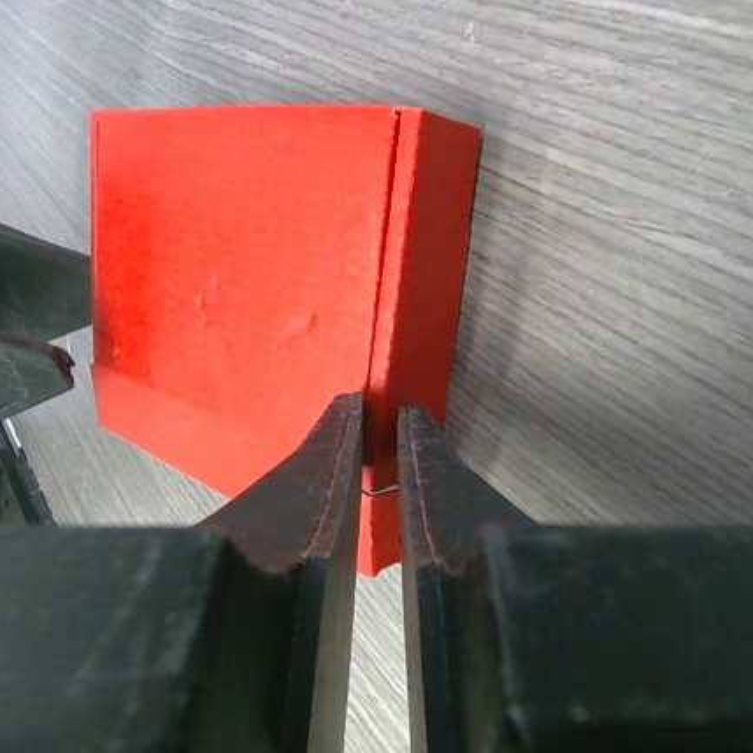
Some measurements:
Straight-line range from the fingertips to the box @ <241, 299>: 4.9 centimeters.
